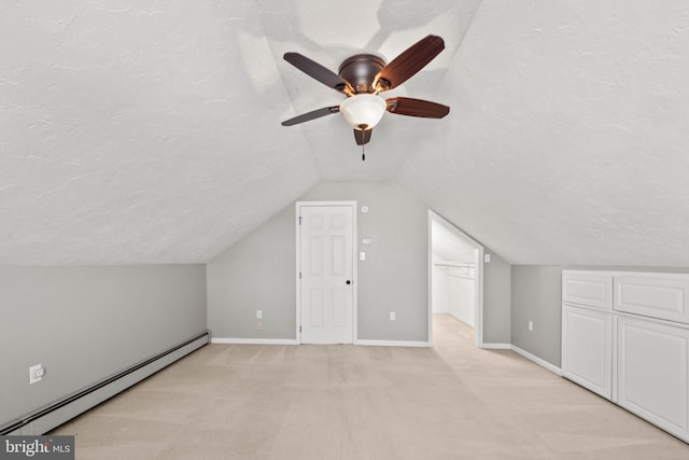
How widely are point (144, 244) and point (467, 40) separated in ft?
9.37

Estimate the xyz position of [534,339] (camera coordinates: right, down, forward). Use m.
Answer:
(2.31, 1.34, 3.71)

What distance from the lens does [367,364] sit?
3.57 m

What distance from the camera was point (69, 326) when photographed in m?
2.38

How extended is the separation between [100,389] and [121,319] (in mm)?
591

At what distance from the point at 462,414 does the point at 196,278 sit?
3579 mm

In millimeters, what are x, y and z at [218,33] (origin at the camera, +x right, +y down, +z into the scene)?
(-585, -905, 1406)

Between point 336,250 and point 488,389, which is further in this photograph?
point 336,250

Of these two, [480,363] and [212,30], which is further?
[480,363]

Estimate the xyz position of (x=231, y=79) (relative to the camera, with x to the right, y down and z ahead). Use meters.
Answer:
(-0.62, -0.83, 1.68)

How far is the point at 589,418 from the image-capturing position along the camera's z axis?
2.42 metres

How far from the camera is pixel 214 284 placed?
14.7ft

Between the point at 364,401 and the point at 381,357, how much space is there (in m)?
1.17

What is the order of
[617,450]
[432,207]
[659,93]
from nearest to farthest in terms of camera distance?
[659,93], [617,450], [432,207]

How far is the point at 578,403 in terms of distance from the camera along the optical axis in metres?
2.66

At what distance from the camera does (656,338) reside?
2.31 meters

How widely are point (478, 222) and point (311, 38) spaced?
2.73 m

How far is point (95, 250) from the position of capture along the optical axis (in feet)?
7.58

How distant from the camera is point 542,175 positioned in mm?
2098

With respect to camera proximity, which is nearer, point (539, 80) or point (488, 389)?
point (539, 80)

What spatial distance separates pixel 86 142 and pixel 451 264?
5.71m

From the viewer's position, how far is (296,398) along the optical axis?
2.75 m

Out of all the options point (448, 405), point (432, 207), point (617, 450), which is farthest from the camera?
point (432, 207)
